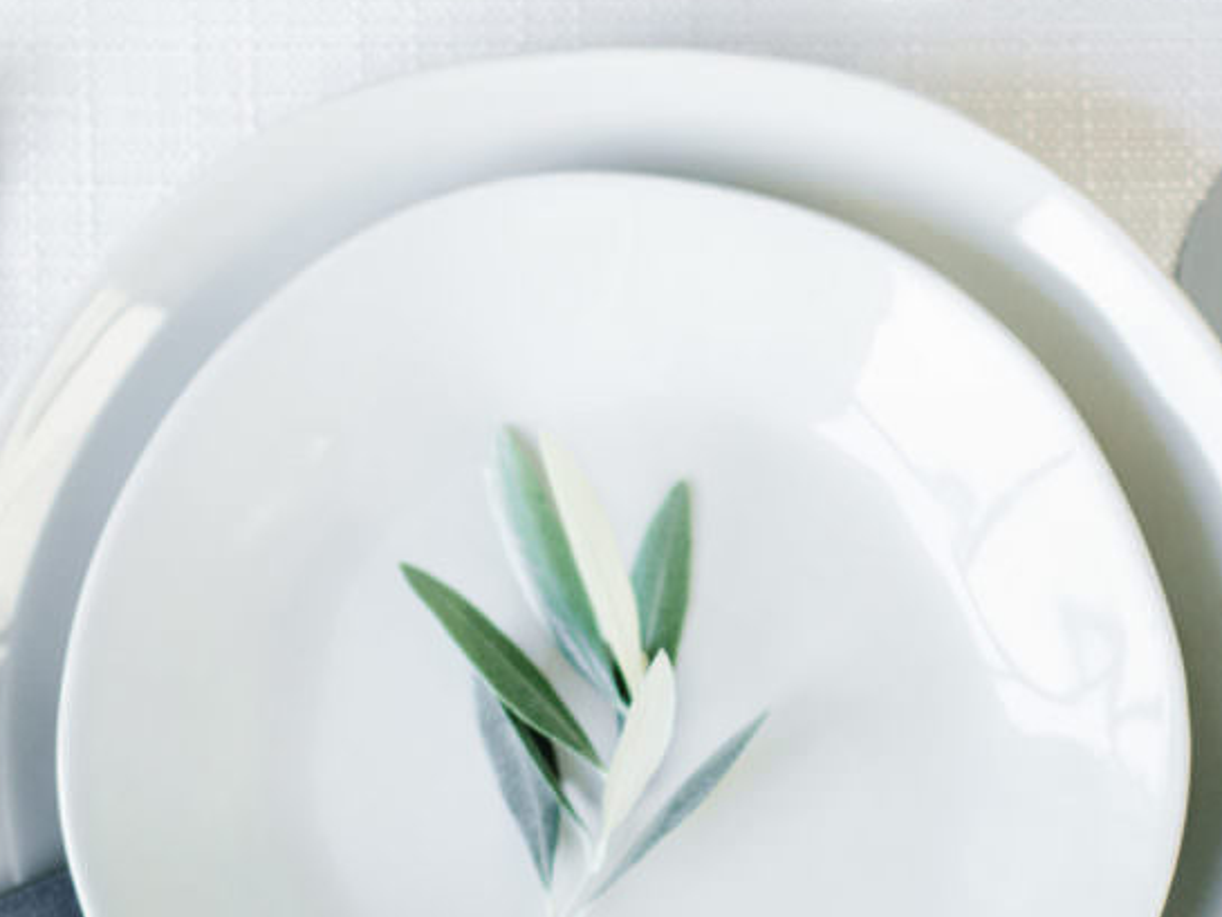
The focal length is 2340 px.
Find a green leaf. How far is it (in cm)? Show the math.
Location: (548, 559)
Edge pixels: (498, 431), (604, 693)
Size in the image = √((604 - 498)² + (693 - 431)²) = 283 px
Actual size ≈ 5.2 cm
Distance = focal length · actual size / size in the image = 2340 · 5.2 / 283 = 43.0 cm
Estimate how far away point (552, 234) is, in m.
0.424
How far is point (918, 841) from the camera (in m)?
0.431
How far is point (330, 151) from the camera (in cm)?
43.3
